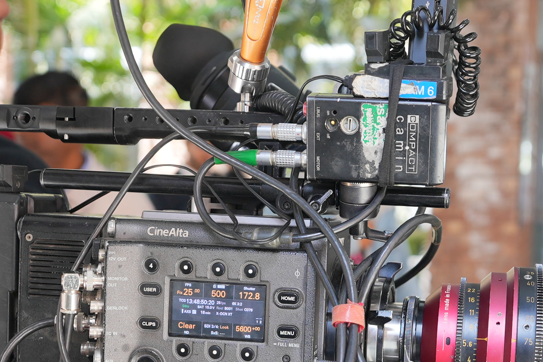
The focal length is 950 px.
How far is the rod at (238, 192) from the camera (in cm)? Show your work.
Edges: (38, 181), (449, 197)
True size ≈ 30.9 cm
Apparent size = √((449 − 38)² + (197 − 181)²) = 411 px
Distance from the camera = focal length × true size / apparent size = 950 × 30.9 / 411 = 71.4 cm
